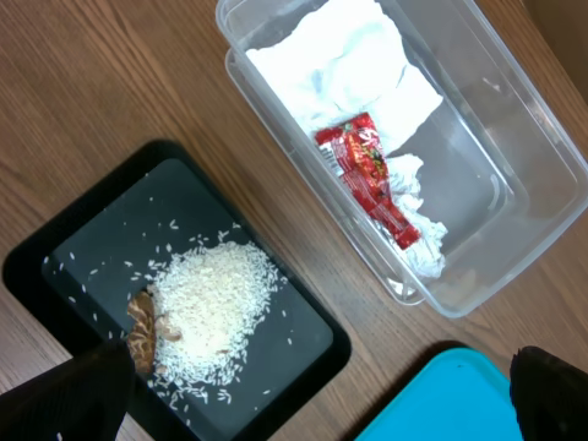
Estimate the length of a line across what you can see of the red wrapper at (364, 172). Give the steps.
True size ~ 13.1 cm
Opposite edges: (341, 125), (403, 249)
Apparent size = sqrt((403 - 341)**2 + (249 - 125)**2) = 139 px
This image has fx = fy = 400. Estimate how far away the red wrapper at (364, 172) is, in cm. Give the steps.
Depth = focal length * true size / apparent size = 400 * 13.1 / 139 = 37.7 cm
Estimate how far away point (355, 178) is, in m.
0.37
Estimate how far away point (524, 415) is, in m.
0.09
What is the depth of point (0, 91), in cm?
36.5
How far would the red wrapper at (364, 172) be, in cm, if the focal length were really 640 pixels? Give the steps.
Depth = focal length * true size / apparent size = 640 * 13.1 / 139 = 60.3 cm
